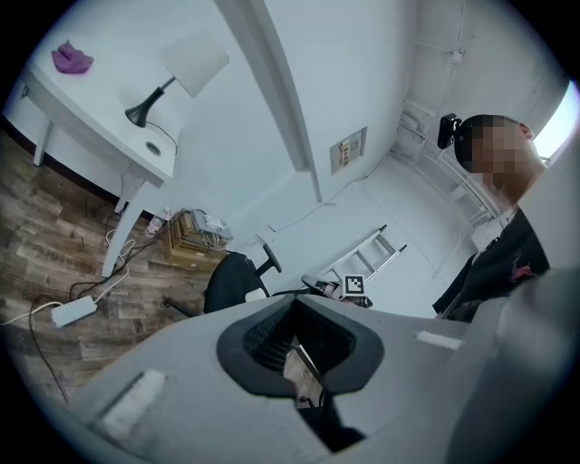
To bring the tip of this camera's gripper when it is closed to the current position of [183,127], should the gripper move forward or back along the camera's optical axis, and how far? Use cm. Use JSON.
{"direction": "forward", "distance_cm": 46.2}

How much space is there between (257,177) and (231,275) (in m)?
0.88

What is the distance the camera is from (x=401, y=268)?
4.575ft

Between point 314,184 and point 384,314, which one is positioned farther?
point 314,184

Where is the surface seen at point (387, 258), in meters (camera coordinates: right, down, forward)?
(1.204, 0.389, 1.506)

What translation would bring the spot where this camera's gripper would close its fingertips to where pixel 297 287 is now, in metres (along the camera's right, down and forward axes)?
(0.066, 0.715, 1.563)

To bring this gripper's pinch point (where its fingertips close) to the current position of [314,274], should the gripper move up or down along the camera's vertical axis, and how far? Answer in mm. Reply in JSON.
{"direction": "down", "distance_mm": 532}

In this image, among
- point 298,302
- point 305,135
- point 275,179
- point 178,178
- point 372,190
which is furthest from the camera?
point 372,190

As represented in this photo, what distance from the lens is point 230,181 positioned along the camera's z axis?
1063mm

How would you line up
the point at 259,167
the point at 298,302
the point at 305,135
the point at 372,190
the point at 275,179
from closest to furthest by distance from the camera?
the point at 298,302 → the point at 305,135 → the point at 259,167 → the point at 275,179 → the point at 372,190

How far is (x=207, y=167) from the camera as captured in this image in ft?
2.80

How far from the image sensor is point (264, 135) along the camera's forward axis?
0.91m

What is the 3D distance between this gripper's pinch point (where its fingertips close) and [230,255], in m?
0.79

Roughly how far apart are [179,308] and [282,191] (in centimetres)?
135.5

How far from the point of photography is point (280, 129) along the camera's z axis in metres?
0.93

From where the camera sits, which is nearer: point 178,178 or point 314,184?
point 178,178

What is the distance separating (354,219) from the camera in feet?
5.84

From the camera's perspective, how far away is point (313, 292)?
399 millimetres

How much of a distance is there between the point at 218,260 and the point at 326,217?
1449mm

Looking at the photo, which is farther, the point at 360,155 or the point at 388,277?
the point at 360,155

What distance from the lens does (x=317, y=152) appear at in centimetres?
114.0

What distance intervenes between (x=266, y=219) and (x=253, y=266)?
0.79m

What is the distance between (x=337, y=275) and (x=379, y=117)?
1.88 meters

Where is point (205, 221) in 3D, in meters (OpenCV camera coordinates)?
(-0.709, -0.052, 1.013)

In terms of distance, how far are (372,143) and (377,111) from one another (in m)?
0.45

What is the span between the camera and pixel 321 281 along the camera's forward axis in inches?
15.03

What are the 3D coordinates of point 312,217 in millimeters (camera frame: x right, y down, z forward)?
(285, -142, 1913)
